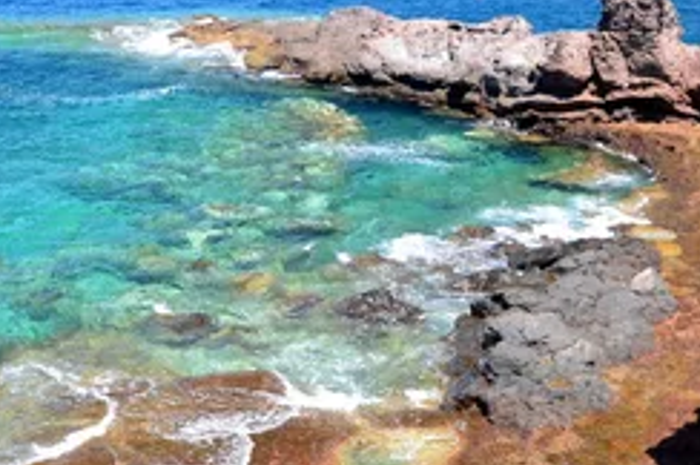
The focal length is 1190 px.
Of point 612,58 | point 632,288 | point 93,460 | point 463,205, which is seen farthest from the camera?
point 612,58

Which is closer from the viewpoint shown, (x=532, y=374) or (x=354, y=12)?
(x=532, y=374)

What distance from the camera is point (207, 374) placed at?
88.4ft

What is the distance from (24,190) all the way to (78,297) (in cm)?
906

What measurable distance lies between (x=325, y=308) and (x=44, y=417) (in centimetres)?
803

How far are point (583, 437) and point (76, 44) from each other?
41.1 m

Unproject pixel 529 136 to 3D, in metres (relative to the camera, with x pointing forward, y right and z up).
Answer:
(45.05, 6.72, 3.63)

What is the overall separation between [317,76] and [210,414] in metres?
28.1

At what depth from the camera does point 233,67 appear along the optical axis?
54.1 meters

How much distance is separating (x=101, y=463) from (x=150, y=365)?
14.1ft

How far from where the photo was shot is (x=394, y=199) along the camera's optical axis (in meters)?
38.1

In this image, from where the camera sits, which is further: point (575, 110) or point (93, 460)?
point (575, 110)

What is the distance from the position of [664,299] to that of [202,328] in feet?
37.3

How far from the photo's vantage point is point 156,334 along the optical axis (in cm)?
2872

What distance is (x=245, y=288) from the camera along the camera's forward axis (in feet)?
103

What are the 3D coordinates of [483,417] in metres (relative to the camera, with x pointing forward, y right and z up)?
(25.33, 2.77, -3.85)

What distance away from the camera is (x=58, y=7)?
6811 centimetres

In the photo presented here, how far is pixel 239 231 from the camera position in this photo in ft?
115

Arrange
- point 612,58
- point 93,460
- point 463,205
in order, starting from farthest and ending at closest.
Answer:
point 612,58
point 463,205
point 93,460

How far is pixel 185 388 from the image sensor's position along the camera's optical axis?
86.4 ft

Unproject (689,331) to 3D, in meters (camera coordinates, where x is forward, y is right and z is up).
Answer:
(28.83, 8.04, -2.32)

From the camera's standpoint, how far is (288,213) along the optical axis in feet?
120
